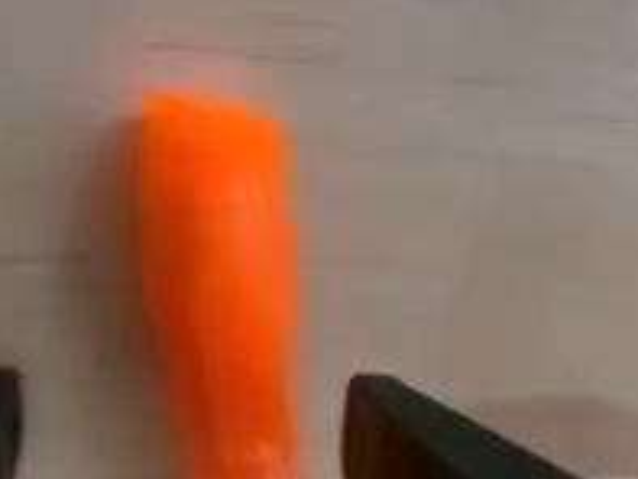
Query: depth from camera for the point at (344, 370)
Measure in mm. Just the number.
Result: 119
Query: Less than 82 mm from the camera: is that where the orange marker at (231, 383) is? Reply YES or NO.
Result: NO
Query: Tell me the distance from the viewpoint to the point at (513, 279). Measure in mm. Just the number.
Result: 123
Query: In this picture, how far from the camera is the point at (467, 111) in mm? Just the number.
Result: 109
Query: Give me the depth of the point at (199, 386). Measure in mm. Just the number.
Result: 105
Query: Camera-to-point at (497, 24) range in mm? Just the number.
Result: 105
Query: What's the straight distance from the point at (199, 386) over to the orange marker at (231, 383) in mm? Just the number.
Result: 3
